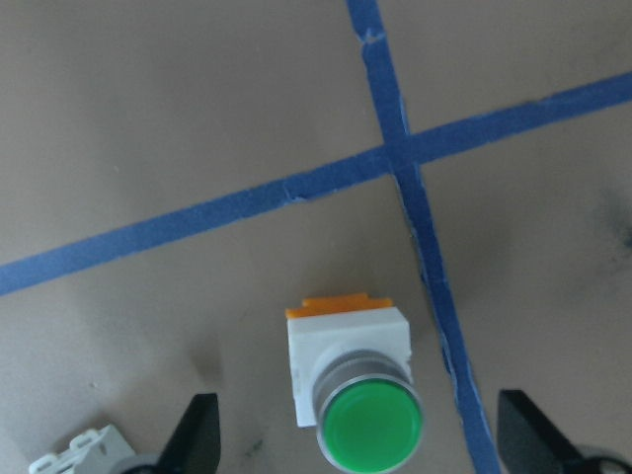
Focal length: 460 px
What is the depth value of the surface at (184, 402)? (in mm) No need to be exact.
=> 169 millimetres from the camera.
Next, the distance between the surface at (604, 391) and the surface at (505, 70). (in mm) No need to be exact.
=> 134 millimetres
Would you say the surface at (360, 298) sits under 300 millimetres away from the camera? (Y/N)
=> Y
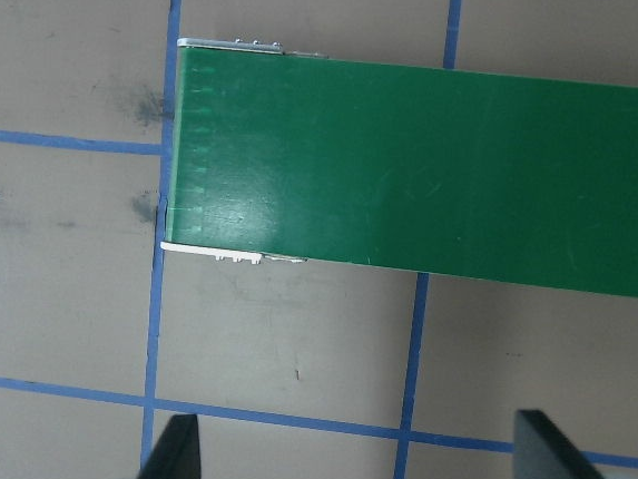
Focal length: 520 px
What is the depth value of the surface at (333, 456)? (in mm) No need to be exact.
=> 479 millimetres from the camera.
Next, the distance between the surface at (547, 52) and the surface at (333, 456). (in mm) No need to be exact.
=> 402 millimetres
Would you say the surface at (588, 381) sits under 1000 millimetres away from the camera? (Y/N)
=> Y
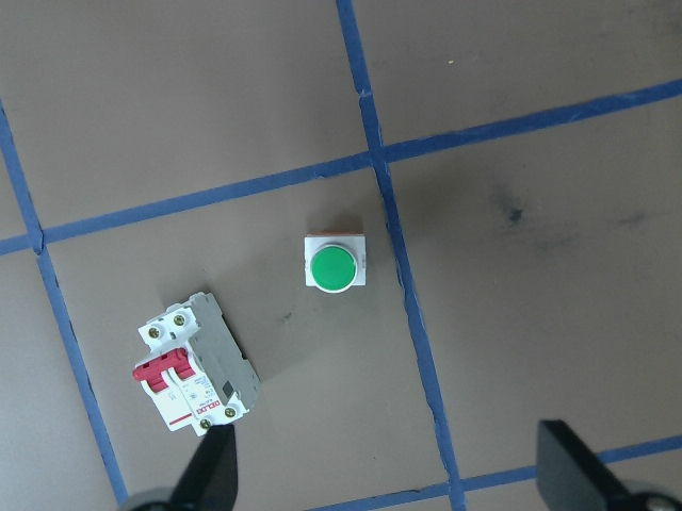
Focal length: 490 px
What is the depth value of the surface at (275, 231)? (in mm) No need to be exact.
=> 328 millimetres from the camera.
Next, the distance between the surface at (475, 225) and the surface at (473, 181). (in mm) No need to be exact.
=> 28 millimetres
Would you say the surface at (538, 80) sits under 220 millimetres away from the camera? (Y/N)
=> N
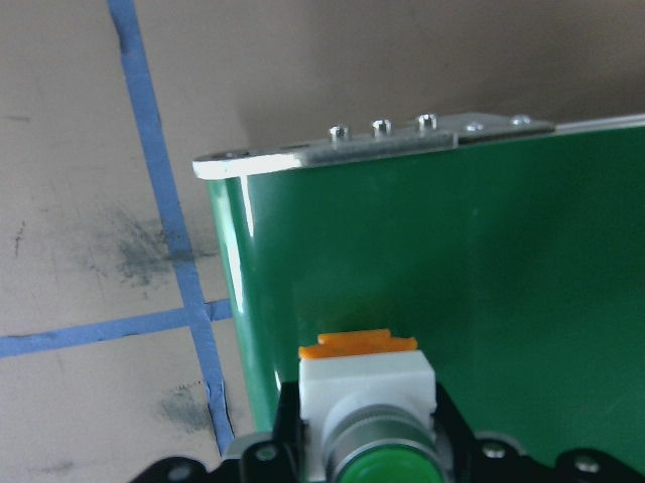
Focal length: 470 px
What is the depth value of the surface at (111, 381)? (in mm) No need to be exact.
=> 237 millimetres from the camera.
Next, the distance between the surface at (111, 381) and the surface at (462, 242). (in mm) No need to be exact.
=> 190 millimetres
Would you say the surface at (491, 227) sits under 260 millimetres away from the camera? (Y/N)
=> Y
